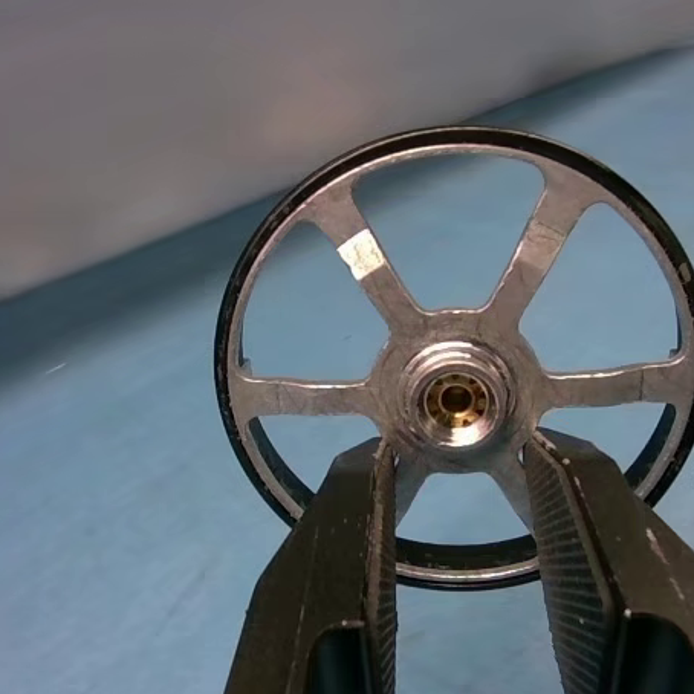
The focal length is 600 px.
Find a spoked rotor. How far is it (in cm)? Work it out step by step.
Location: (456, 390)
Edge pixels: (461, 473), (467, 127)
Apparent size = sqrt((467 - 461)^2 + (473 - 127)^2) = 346 px
Actual size: about 5.5 cm
Distance from the camera = focal length * actual size / apparent size = 600 * 5.5 / 346 = 9.5 cm
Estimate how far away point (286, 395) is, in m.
0.105
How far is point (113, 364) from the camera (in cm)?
40.1
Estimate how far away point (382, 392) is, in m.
0.101
